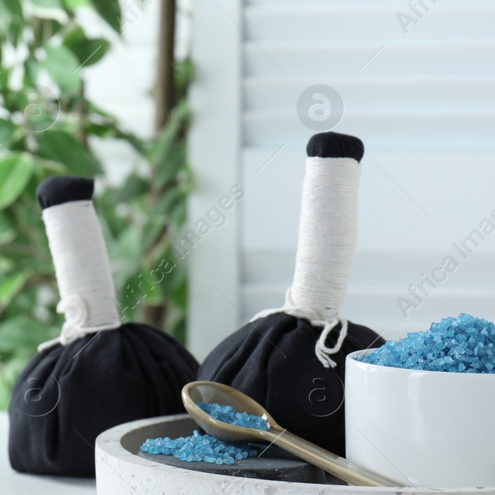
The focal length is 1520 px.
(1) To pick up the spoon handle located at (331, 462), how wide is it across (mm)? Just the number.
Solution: 8
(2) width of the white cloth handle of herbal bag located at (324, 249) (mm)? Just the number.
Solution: 26
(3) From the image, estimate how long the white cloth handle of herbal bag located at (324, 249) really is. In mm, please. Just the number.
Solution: 92
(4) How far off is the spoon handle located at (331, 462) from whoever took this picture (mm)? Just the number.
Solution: 624
